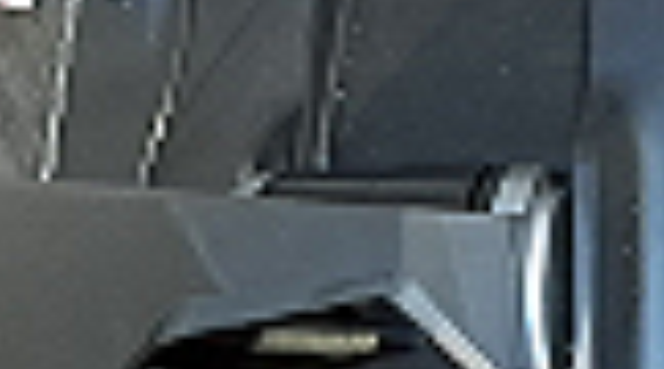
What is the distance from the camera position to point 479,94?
1.517ft

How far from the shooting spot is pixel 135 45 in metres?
0.58

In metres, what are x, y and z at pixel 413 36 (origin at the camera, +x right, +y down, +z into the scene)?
(0.058, -0.102, 0.495)

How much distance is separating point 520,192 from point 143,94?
34.1 centimetres

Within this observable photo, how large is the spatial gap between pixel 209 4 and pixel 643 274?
0.37 m

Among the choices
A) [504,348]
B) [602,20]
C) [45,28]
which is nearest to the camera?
[504,348]

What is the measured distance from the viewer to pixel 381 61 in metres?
0.50

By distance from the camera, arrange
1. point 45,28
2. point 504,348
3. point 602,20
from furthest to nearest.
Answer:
point 45,28, point 602,20, point 504,348

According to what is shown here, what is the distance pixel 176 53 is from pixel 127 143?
7.9 cm

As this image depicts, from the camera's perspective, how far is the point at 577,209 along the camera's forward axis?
1.180 feet

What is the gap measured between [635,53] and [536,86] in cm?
7.1

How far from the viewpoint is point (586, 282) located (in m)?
0.35

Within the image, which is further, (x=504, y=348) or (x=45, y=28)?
(x=45, y=28)

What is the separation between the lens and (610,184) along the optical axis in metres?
0.37

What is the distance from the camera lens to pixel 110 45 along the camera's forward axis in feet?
1.95

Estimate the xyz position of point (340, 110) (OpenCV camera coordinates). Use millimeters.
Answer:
(7, -52, 512)

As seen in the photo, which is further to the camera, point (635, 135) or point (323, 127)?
point (323, 127)

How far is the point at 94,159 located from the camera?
1.918 feet

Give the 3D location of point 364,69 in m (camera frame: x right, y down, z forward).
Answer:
(0.025, -0.081, 0.509)

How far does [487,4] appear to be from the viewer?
0.47 meters

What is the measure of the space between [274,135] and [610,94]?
231 millimetres

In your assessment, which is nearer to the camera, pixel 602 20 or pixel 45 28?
pixel 602 20

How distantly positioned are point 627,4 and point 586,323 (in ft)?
0.61
